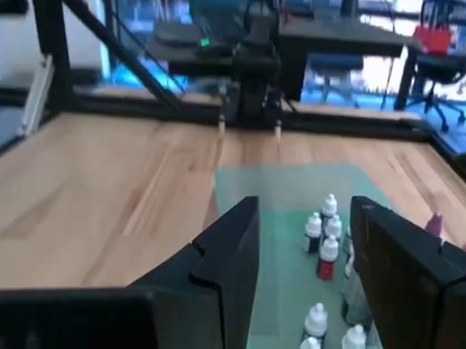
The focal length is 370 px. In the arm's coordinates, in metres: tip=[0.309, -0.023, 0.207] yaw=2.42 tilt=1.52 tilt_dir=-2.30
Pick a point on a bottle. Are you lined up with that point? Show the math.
Bottle: at (329, 248)
Spot straight below the gripper: below the image
Offset right in the image ≈ 0.063 m
Offset up in the image ≈ 0.206 m
Image right, in the arm's axes = (cos(yaw), sin(yaw)) = (cos(2.42), sin(2.42)) = (-0.751, 0.661)
Image up, in the arm's axes = (-sin(yaw), cos(yaw)) = (-0.661, -0.751)
Move = offset right × image right + offset up × image up = 0.063 × (-0.751, 0.661) + 0.206 × (-0.661, -0.751) = (-0.183, -0.113) m
Target = tip + move = (0.309, -0.023) + (-0.183, -0.113) = (0.126, -0.136) m
Distance to move = √((-0.183)² + (-0.113)²) = 0.215 m
Lined up (within 0.02 m)? 0.215 ≥ 0.02, so no
